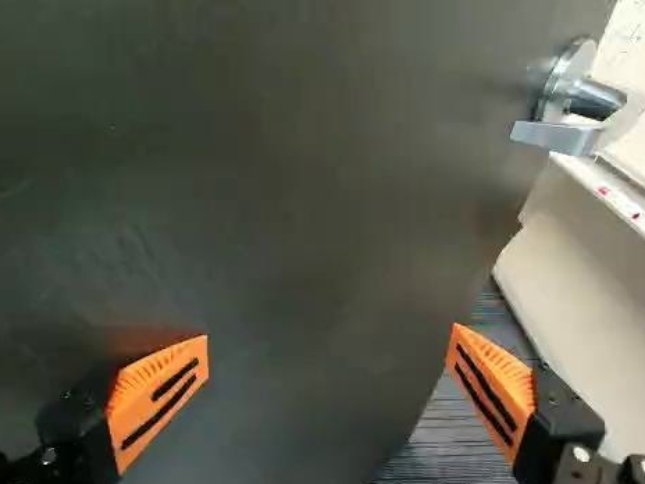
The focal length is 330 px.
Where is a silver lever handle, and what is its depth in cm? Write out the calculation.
Pixel: (572, 92)
Edges: (545, 84), (617, 137)
Size in pixels = sqrt((617 - 545)^2 + (137 - 84)^2) = 89 px
True size ≈ 7.4 cm
Depth = focal length * true size / size in pixels = 330 * 7.4 / 89 = 27.4 cm
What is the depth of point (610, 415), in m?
0.921
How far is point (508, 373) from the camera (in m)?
0.133
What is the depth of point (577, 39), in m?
0.278
